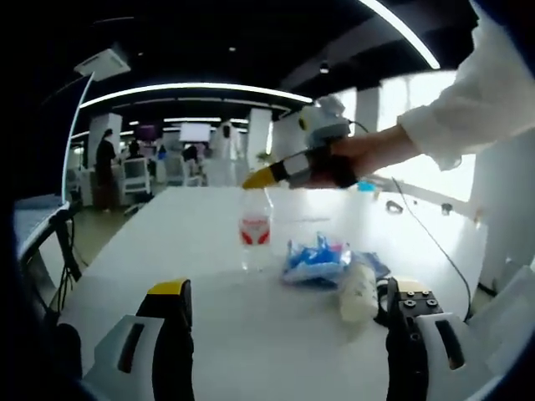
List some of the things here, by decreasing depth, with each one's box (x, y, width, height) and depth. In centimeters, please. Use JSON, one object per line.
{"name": "computer monitor", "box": [180, 123, 31, 19], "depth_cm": 279.1}
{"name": "computer monitor", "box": [134, 124, 27, 18], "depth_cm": 234.4}
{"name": "clear plastic bottle", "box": [238, 190, 35, 82], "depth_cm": 25.6}
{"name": "blue plastic package", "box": [282, 233, 69, 55], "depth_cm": 25.1}
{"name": "white cylindrical container", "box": [339, 260, 40, 63], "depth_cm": 20.4}

